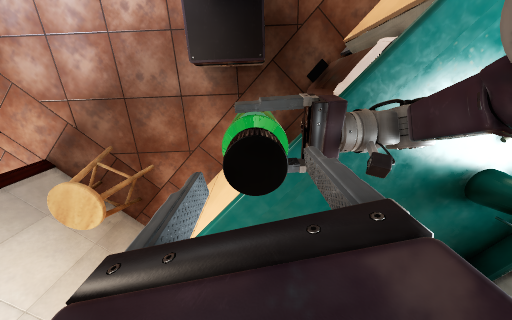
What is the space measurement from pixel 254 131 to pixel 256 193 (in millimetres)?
64

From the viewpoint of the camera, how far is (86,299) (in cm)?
6.0

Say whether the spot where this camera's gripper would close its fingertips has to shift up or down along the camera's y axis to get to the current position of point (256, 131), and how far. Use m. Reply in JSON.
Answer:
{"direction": "up", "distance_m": 0.040}

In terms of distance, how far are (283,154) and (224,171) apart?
0.06 metres

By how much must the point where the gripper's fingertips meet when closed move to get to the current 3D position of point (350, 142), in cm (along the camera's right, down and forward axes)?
(13.9, -3.6, 10.4)

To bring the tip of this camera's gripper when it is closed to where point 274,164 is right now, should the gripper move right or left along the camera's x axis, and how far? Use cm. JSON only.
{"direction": "right", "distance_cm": 2.0}

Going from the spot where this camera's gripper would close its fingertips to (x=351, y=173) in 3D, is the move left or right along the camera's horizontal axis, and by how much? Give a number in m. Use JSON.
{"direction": "right", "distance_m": 0.057}

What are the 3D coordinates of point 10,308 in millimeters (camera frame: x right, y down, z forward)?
(-1077, 651, 870)

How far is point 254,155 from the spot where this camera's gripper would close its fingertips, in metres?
0.02

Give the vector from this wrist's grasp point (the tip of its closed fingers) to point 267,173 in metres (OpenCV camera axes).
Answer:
(0.013, 0.003, 0.015)

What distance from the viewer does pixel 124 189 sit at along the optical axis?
60.07 inches

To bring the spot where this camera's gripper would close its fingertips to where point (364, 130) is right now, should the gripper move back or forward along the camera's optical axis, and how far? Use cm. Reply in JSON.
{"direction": "forward", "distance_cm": 9.9}

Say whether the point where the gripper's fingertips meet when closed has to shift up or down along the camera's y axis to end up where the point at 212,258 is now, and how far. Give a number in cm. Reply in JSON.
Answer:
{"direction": "down", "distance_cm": 2.1}

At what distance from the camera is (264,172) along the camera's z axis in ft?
0.66

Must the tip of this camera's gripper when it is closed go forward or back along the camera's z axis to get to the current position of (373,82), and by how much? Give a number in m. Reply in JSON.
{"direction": "forward", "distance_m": 0.264}

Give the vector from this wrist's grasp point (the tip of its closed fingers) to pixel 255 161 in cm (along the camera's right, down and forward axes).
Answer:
(0.1, -0.9, 1.0)

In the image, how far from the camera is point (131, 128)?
4.500ft

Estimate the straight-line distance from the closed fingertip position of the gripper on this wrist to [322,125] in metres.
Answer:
0.15

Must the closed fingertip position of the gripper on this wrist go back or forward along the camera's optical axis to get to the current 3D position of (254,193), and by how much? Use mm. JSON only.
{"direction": "forward", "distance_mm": 22}

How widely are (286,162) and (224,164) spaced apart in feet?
0.20
